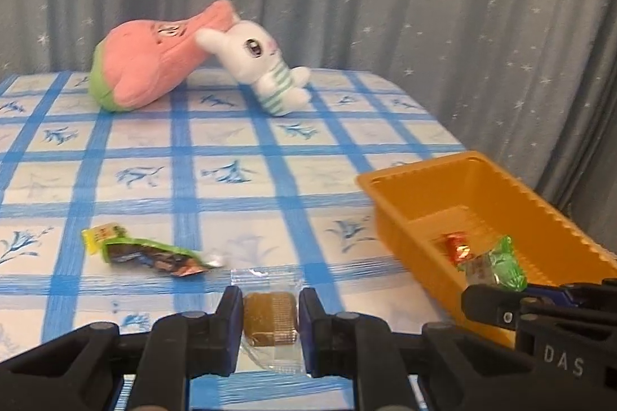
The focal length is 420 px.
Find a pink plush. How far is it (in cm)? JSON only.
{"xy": [141, 60], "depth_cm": 55.6}
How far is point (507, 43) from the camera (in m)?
1.014
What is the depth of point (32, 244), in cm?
37.8
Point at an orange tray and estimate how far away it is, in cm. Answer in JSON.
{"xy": [461, 192], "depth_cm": 51.0}
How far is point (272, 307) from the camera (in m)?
0.137
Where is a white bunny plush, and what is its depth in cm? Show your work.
Location: (245, 49)
Opposite edges: (227, 31), (304, 106)
Apparent size = √((304 - 227)² + (106 - 31)²) = 107 px
Physical size ≈ 16.0 cm
Depth = focal length · physical size / apparent size = 420 · 16.0 / 107 = 62.8 cm
